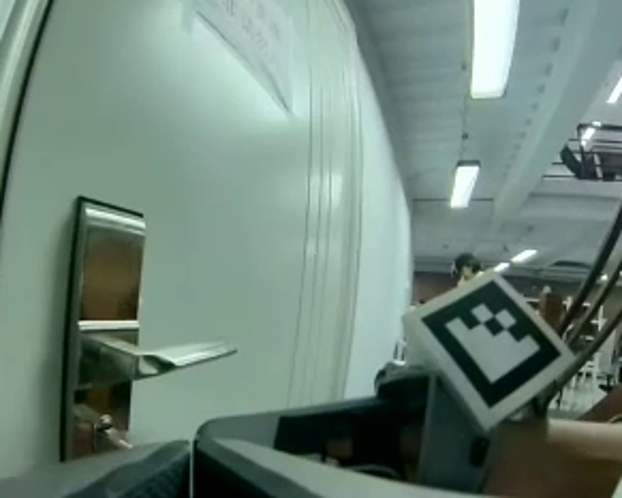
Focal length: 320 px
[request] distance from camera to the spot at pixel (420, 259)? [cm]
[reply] about 451.9 cm
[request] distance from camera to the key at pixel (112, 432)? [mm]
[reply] about 216 mm
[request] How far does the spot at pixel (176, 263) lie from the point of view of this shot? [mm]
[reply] about 318 mm
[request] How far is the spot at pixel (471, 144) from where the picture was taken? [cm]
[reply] about 299.5 cm
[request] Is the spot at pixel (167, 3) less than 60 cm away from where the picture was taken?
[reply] yep
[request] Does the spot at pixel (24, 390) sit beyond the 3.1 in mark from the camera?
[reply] yep
